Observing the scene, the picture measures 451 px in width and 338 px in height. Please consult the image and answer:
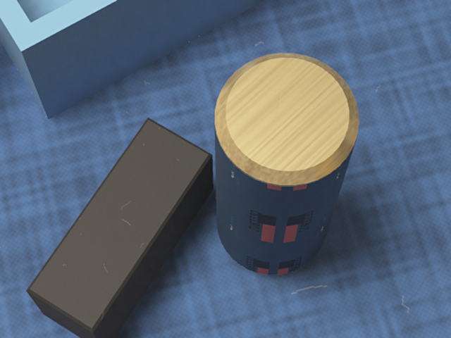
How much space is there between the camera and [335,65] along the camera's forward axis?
1.755ft

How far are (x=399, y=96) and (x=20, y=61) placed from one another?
0.189 metres

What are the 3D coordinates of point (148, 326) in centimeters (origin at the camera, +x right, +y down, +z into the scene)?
(-3.6, 7.3, 48.7)

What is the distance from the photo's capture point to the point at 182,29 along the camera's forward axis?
0.523 m

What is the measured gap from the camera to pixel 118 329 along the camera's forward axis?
1.576ft

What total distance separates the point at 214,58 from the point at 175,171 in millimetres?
95

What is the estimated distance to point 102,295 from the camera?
17.45 inches

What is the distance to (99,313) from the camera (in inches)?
17.34

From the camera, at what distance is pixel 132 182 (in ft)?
1.513

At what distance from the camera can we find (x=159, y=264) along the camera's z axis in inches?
19.23

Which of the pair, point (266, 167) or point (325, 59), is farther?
point (325, 59)

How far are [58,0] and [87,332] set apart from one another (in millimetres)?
188

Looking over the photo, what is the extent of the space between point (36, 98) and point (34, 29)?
7.0 centimetres

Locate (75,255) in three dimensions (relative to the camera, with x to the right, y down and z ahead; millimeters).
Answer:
(-65, 37, 449)

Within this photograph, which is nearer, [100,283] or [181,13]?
[100,283]

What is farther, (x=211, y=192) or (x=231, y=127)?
(x=211, y=192)

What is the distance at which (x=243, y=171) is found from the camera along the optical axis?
1.234ft
